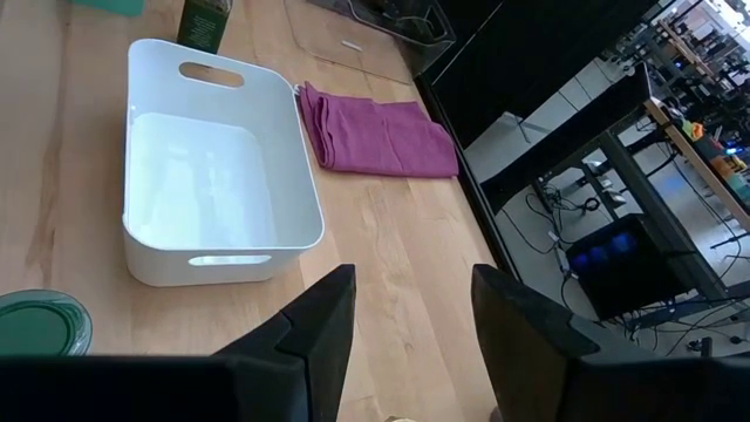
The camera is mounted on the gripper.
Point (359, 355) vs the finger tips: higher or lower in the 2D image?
In the 2D image, point (359, 355) appears lower than the finger tips.
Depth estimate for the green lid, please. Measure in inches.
It's about 6 in away.
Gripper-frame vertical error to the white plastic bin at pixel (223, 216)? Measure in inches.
Go 3 in down.
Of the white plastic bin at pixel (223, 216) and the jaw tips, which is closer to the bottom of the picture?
The jaw tips are nearer the bottom of the picture than the white plastic bin at pixel (223, 216).
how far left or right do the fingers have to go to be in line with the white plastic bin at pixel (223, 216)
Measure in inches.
About 6 in left.
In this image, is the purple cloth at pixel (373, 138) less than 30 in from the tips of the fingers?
yes
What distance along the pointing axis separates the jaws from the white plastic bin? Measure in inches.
9 in.
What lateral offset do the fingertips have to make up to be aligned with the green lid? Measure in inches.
For the green lid: 6 in left.
